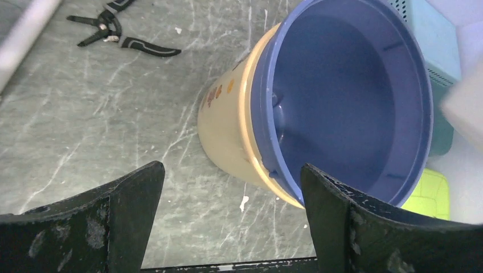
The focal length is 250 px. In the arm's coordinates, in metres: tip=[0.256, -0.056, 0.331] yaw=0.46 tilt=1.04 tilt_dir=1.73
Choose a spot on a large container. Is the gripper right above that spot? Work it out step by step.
Large container: pixel (322, 102)
Spot straight below the gripper: (154, 159)
Gap right in the image ~ 0.257 m
Gap up in the image ~ 0.104 m
Image right, in the arm's axes = (cos(yaw), sin(yaw)) = (cos(0.46), sin(0.46)) = (0.896, 0.444)
Image up, in the arm's axes = (-sin(yaw), cos(yaw)) = (-0.444, 0.896)
Move = gap right * image right + gap up * image up = 0.257 * (0.896, 0.444) + 0.104 * (-0.444, 0.896) = (0.184, 0.207) m
Goal = tip + move = (0.256, -0.056) + (0.184, 0.207) = (0.440, 0.151) m
Length of the move = sqrt(0.184**2 + 0.207**2) = 0.277 m
Lined up (within 0.02 m)? 0.277 >= 0.02, so no
